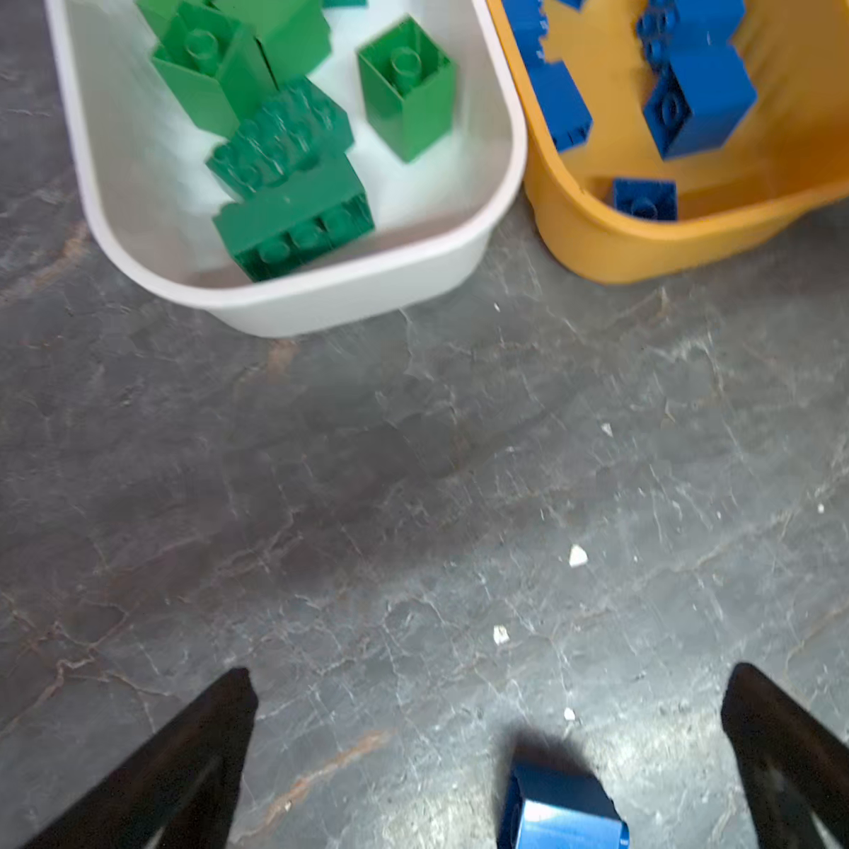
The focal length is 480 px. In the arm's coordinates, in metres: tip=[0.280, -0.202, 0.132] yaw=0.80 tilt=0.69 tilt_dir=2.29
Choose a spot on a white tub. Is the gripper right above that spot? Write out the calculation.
White tub: pixel (151, 192)
Going straight down, the gripper lands at: (464, 607)
Gap right in the image ≈ -0.135 m
Gap up in the image ≈ 0.162 m
Image right, in the arm's axes = (cos(yaw), sin(yaw)) = (cos(0.80), sin(0.80)) = (0.697, 0.717)
Image up, in the arm's axes = (-sin(yaw), cos(yaw)) = (-0.717, 0.697)
Move = gap right · image right + gap up · image up = -0.135 · (0.697, 0.717) + 0.162 · (-0.717, 0.697) = (-0.210, 0.016) m
Target = tip + move = (0.280, -0.202) + (-0.210, 0.016) = (0.070, -0.186) m
Length of the move = √((-0.210)² + 0.016²) = 0.211 m
Lined up (within 0.02 m)? 0.211 ≥ 0.02, so no
